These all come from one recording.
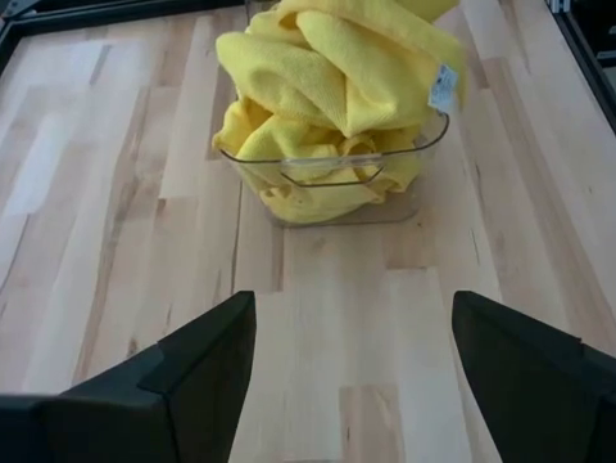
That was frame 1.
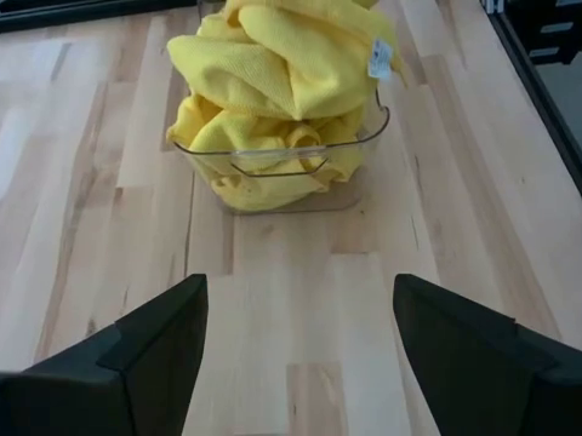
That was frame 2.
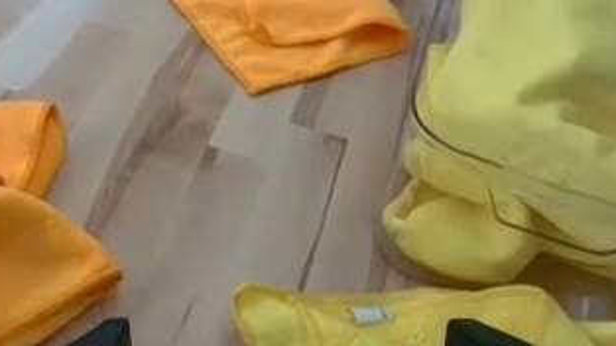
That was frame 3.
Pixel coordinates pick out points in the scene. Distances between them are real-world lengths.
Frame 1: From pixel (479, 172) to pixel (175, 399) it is 38cm.
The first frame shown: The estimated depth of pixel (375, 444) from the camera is 28cm.
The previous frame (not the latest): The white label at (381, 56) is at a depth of 29cm.
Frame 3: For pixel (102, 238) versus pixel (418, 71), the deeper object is pixel (418, 71).
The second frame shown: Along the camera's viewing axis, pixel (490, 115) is 42cm out.
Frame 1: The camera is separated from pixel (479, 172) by 38cm.
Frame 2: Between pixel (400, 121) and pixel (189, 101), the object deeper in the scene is pixel (400, 121).
